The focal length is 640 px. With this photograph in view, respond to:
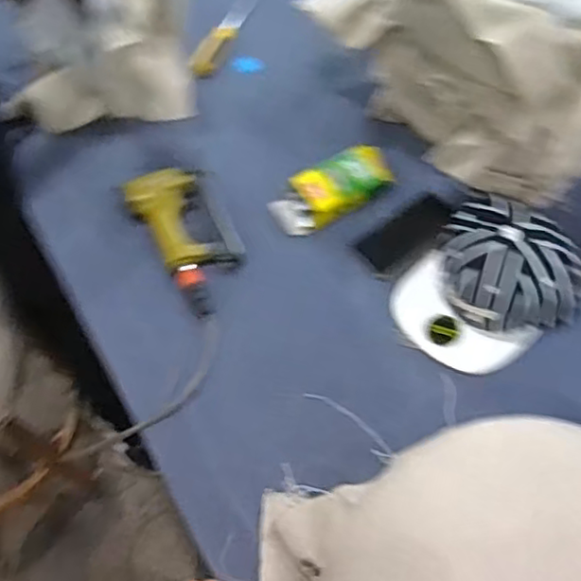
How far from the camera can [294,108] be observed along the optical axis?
1.075 metres

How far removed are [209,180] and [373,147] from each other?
26.1 cm

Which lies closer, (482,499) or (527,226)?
(482,499)

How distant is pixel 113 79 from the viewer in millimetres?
953

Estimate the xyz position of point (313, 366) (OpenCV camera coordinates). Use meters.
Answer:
(0.032, 0.104, 0.856)

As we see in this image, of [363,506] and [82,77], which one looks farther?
[82,77]

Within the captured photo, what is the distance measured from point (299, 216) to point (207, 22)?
54.2cm

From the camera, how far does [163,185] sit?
97.5 cm

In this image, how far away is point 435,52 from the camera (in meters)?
0.902

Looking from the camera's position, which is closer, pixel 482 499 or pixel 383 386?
pixel 482 499

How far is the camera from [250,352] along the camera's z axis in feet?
2.855

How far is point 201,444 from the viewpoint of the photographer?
2.668ft

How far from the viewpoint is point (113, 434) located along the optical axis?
1598 millimetres

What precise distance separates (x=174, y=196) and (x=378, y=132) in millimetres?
345

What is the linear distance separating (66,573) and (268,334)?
39.15 inches

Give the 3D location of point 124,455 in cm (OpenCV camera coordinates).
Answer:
(-40.4, 40.8, 157.5)

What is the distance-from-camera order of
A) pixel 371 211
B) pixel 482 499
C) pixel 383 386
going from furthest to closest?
pixel 371 211 > pixel 383 386 > pixel 482 499

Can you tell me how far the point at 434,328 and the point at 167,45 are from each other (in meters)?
0.539

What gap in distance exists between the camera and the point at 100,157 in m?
1.068

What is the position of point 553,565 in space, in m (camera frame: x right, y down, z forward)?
(0.259, 0.271, 0.604)

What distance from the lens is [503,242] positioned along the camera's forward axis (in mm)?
781

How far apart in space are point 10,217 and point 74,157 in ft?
0.617

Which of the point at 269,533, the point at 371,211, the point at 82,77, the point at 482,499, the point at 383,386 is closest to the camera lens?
the point at 482,499
